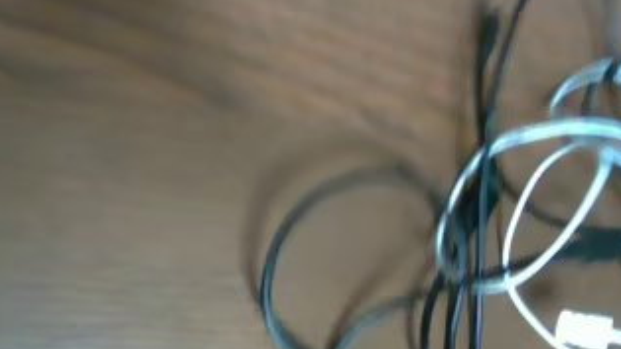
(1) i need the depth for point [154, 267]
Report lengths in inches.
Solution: 10.4 inches
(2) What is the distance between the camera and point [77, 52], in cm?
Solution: 26.2 centimeters
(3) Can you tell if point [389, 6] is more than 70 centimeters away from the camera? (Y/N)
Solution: N
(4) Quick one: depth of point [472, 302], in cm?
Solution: 34.3 centimeters
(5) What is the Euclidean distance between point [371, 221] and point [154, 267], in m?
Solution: 0.111 meters
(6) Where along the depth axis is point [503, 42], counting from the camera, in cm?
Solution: 37.8 centimeters
